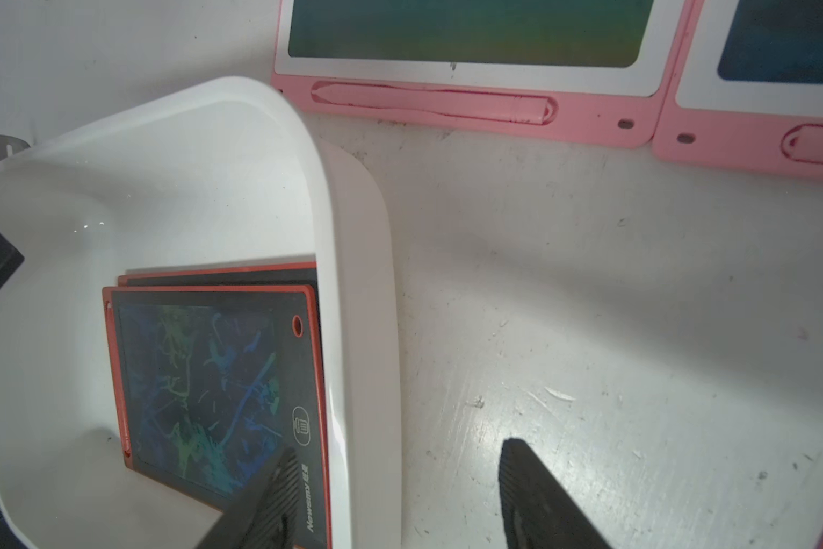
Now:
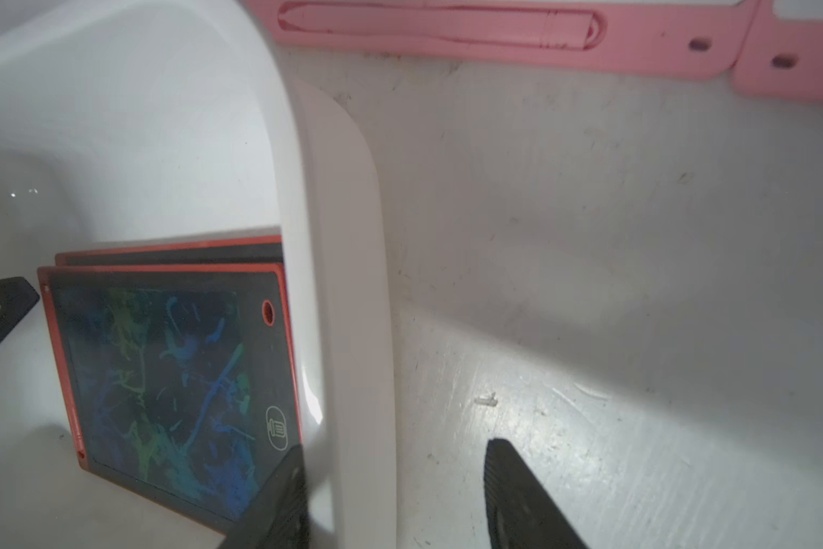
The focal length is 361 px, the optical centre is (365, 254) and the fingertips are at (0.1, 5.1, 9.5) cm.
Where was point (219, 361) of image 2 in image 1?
[255, 368]
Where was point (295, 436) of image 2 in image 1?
[318, 433]
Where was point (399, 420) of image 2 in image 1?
[403, 420]
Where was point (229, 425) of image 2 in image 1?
[260, 424]
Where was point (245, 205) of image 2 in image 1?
[281, 237]
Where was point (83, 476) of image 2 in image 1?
[128, 474]
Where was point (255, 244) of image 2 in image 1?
[289, 269]
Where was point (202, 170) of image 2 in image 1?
[244, 212]
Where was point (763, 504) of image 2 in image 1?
[699, 491]
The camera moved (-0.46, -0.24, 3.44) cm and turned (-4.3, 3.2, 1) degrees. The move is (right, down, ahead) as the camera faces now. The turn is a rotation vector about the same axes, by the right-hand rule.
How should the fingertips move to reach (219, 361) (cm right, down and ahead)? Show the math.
Match in image 1: (255, 368)
Lens distortion: small, but non-square pixels can throw off triangulation
Depth by eye ~ 16.2 cm
Right of the camera ~ -6.6 cm
Down from the camera ~ 4.5 cm
Offset = (right, down, depth) - fingertips = (-6.6, 4.5, 16.2) - (0.1, 5.1, 9.5) = (-6.7, -0.6, 6.7) cm
Would the fingertips close on that exact spot? no
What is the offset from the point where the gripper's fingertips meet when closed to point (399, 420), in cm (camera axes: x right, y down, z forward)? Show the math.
Match in image 1: (403, 420)
Lens distortion: small
With the camera's turn undone = (403, 420) rotated by (4.3, -3.2, -1) degrees = (384, 387)
Parallax in y = 387 - 420 = -33 px
Pixels from centre = 387 - 254 = 133 px
Depth = (focal length * move down - pixels from centre * move ahead) / parallax = (361 * (-0.24) - 133 * 3.44) / (-33) = (-86.64 - 457.52) / (-33) = -544.16 / (-33) = 16.5 cm
Right of the camera ~ 1.5 cm
Down from the camera ~ 7.0 cm
Offset = (right, down, depth) - fingertips = (1.5, 7.0, 16.5) - (0.1, 5.1, 9.5) = (1.4, 1.9, 7.0) cm
Would the fingertips close on that exact spot? no
